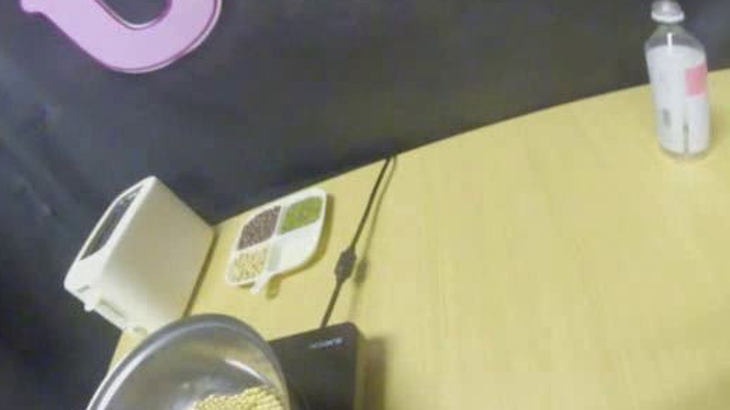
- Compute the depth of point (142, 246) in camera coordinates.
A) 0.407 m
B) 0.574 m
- B) 0.574 m
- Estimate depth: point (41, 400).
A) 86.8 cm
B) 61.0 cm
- B) 61.0 cm
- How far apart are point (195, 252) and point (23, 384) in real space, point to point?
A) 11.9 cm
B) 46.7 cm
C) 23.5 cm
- B) 46.7 cm
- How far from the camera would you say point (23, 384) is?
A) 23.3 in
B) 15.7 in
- A) 23.3 in
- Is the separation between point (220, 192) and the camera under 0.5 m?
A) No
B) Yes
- A) No
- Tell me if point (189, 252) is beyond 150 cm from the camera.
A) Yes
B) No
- B) No
